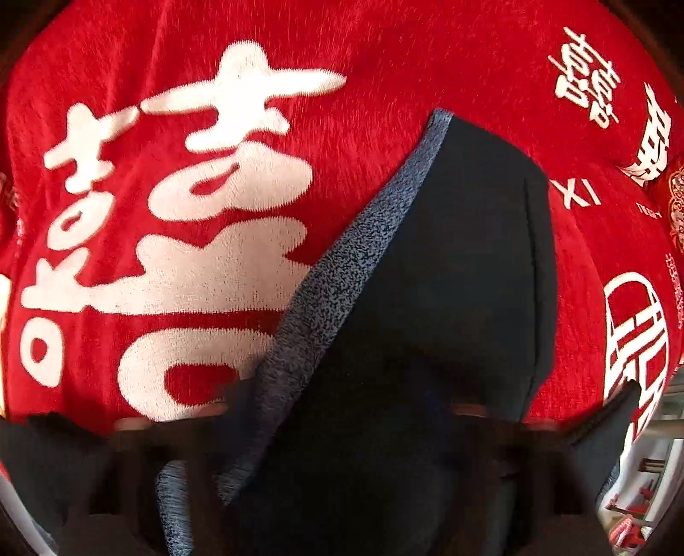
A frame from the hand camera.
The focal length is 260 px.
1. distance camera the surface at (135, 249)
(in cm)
13.7 centimeters
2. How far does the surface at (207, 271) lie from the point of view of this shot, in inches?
5.3 inches
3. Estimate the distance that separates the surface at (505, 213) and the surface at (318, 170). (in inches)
5.1 inches
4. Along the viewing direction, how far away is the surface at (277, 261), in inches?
5.4 inches
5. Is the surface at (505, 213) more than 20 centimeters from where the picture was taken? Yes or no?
No
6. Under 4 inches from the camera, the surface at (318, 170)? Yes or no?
No
